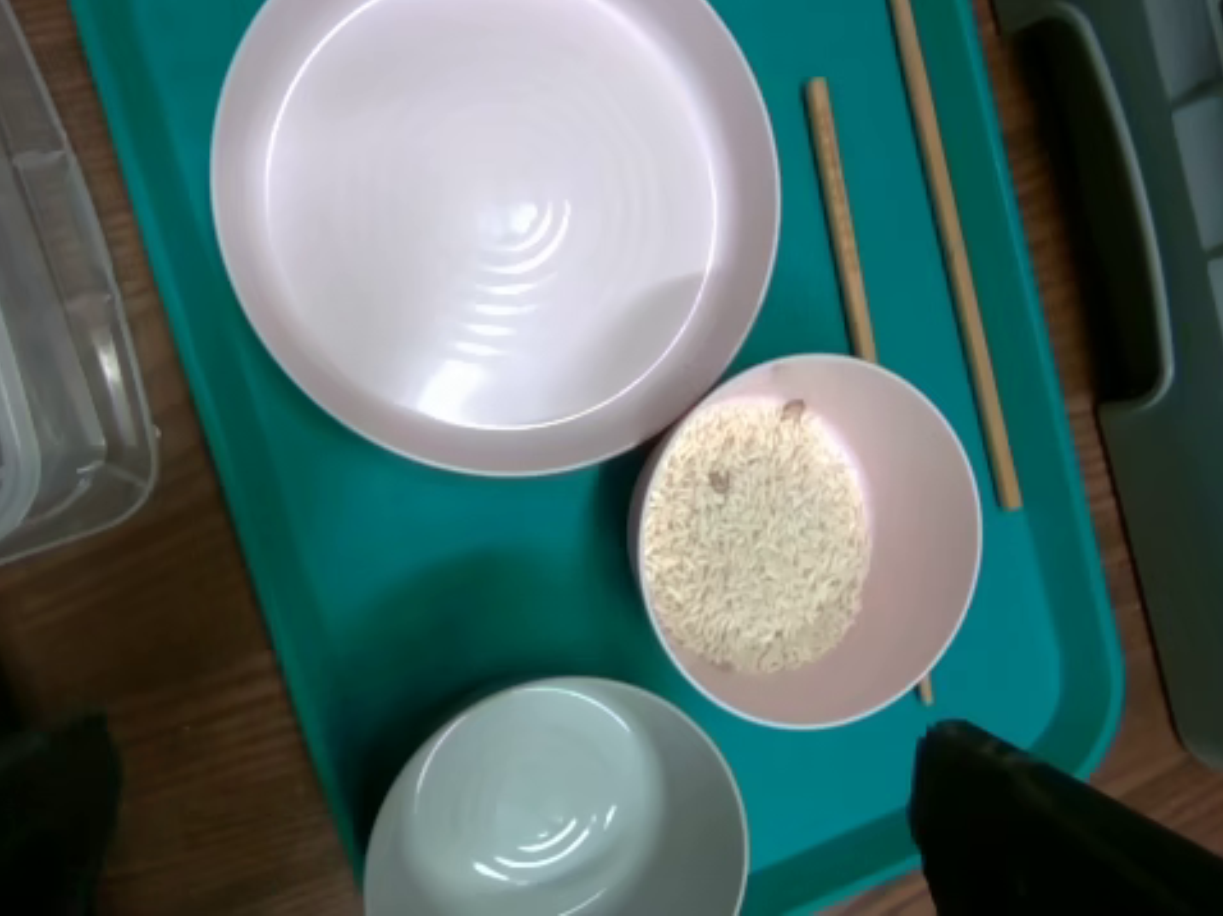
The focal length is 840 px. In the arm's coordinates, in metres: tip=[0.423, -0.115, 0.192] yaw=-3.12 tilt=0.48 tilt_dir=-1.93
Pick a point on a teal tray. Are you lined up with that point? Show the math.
Teal tray: at (446, 587)
Where the gripper would land: (406, 548)
Gap right in the picture ≈ 0.014 m
Gap up in the picture ≈ -0.013 m
Picture right, in the arm's axes = (cos(yaw), sin(yaw)) = (cos(-3.12), sin(-3.12)) = (-1.000, -0.022)
Picture up, in the arm's axes = (-sin(yaw), cos(yaw)) = (0.022, -1.000)
Move = gap right · picture right + gap up · picture up = 0.014 · (-1.000, -0.022) + (-0.013) · (0.022, -1.000) = (-0.014, 0.013) m
Goal = tip + move = (0.423, -0.115) + (-0.014, 0.013) = (0.409, -0.102) m
Length of the move = √((-0.014)² + 0.013²) = 0.019 m
Lined up (within 0.02 m)? 0.019 < 0.02, so yes
